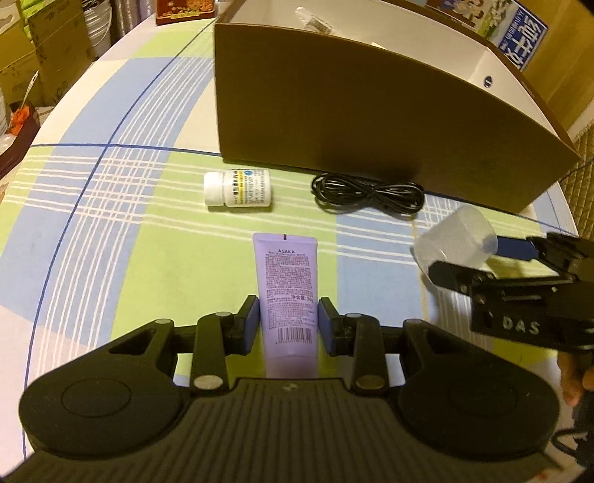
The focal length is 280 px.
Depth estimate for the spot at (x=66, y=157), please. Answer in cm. roughly 19.9 cm
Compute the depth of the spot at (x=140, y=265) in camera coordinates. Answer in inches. roughly 6.7 in
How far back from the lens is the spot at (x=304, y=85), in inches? roughly 5.9 in
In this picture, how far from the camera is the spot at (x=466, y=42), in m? roughly 0.268 m
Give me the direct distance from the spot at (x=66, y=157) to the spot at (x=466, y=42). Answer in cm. roughly 52.7 cm
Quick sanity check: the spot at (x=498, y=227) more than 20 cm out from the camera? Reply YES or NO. YES
